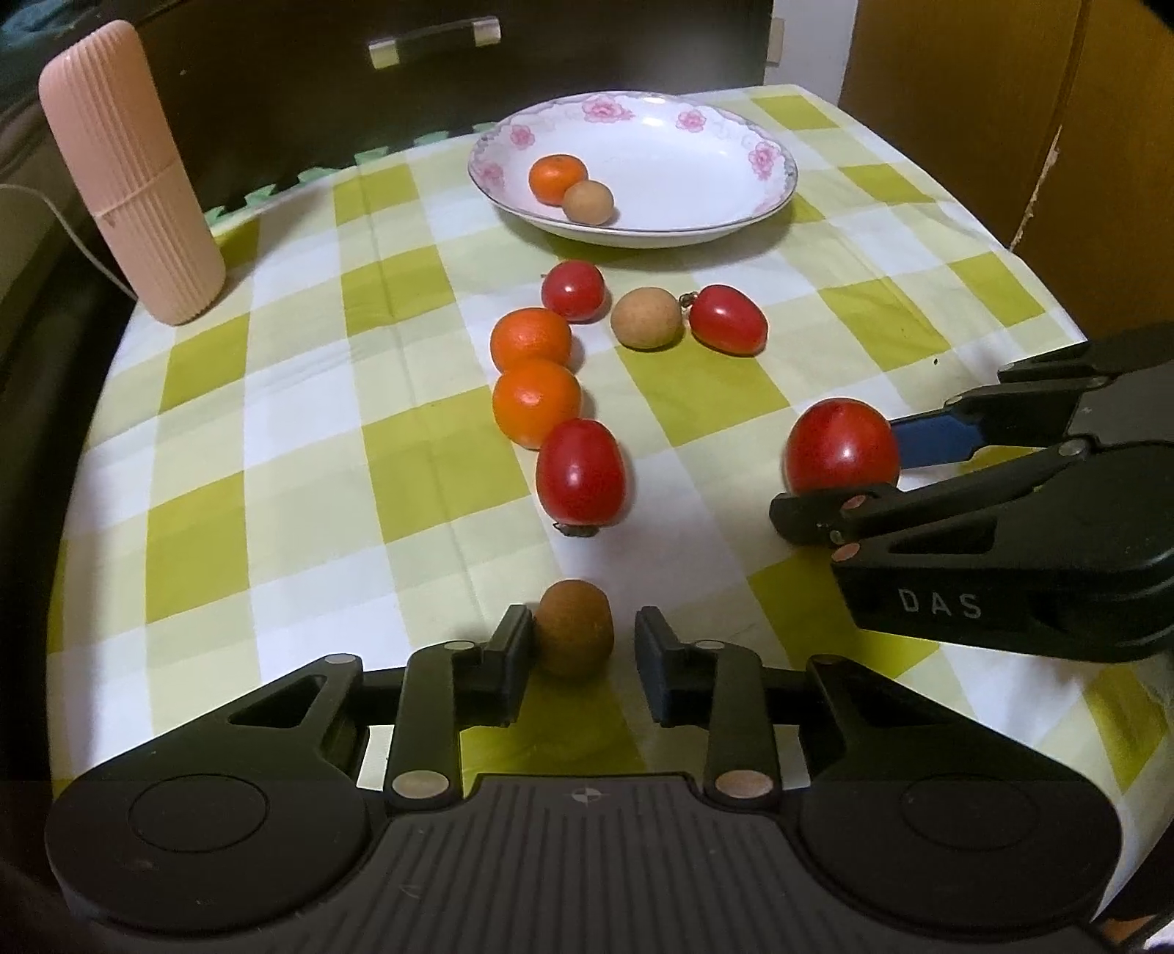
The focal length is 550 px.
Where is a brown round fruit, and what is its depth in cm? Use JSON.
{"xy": [572, 621], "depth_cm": 14.5}
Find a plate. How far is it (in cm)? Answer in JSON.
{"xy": [690, 173], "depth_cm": 29.5}
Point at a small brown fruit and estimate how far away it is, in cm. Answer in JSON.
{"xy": [588, 203], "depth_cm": 25.1}
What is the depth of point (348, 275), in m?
0.264
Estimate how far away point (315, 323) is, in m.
0.245
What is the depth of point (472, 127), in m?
0.351
